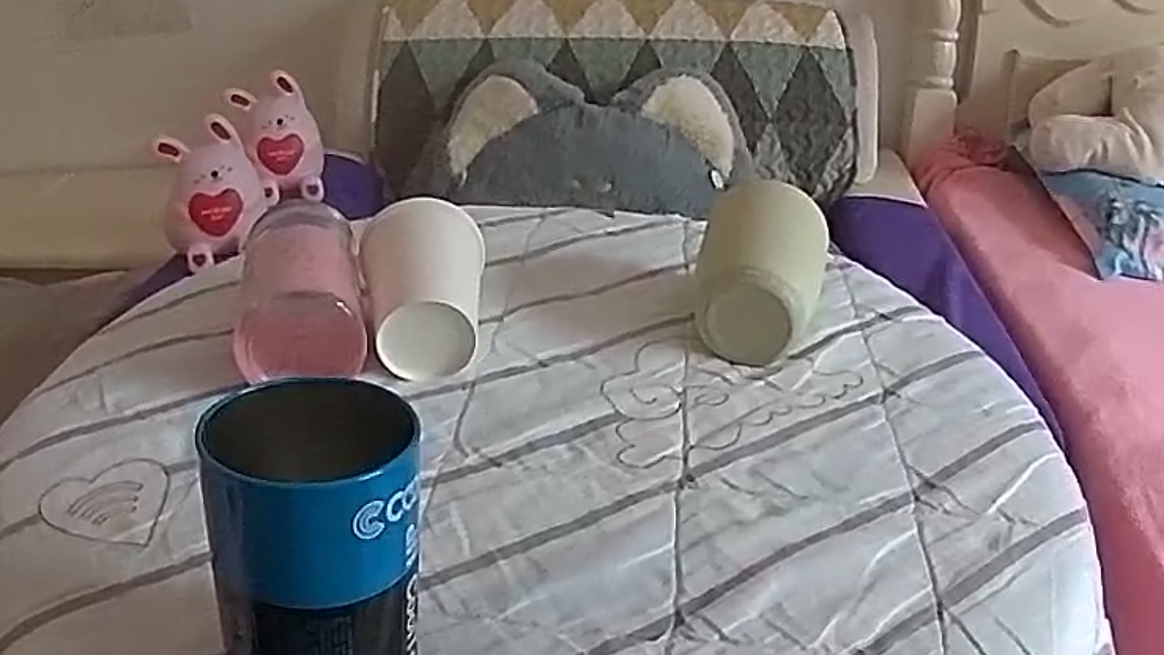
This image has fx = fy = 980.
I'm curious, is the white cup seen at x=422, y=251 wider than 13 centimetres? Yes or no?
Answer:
No.
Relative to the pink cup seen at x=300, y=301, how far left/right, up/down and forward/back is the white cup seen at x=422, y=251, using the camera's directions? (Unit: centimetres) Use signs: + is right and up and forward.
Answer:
6.0, 3.2, 4.1
